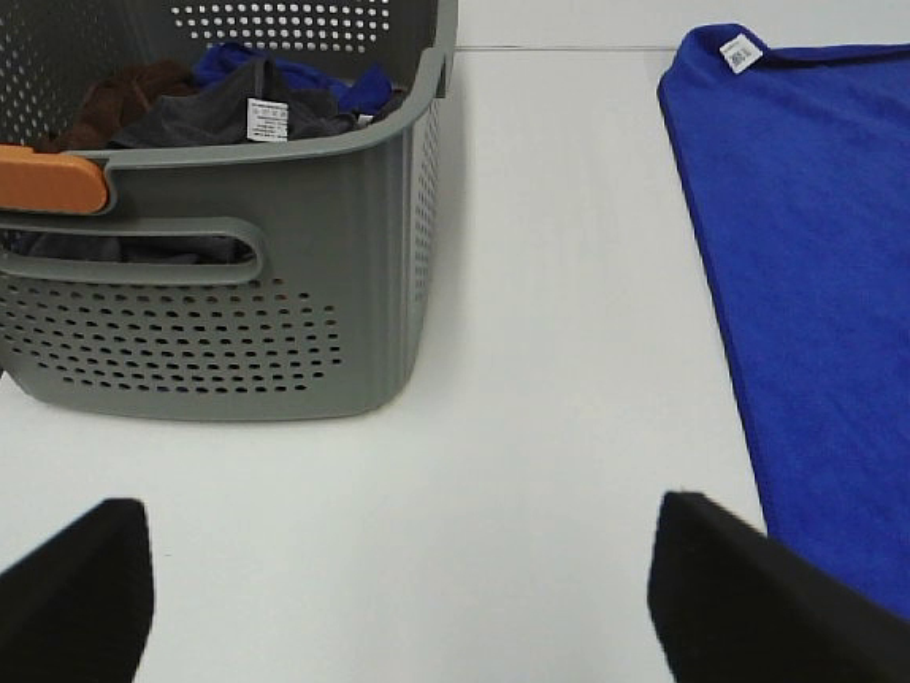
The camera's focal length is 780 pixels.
| the grey perforated basket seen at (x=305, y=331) offset from the fingertips along pointing direction | 9.7 inches |
| required lateral move for the grey perforated basket | left |
| the grey cloth seen at (x=210, y=118) alignment move from the gripper axis | left by 4.6 inches, up by 1.2 inches |
| lateral correction for the small white tag seen at (x=267, y=118) | left |
| axial distance tip to the small white tag seen at (x=267, y=118) | 16.6 inches |
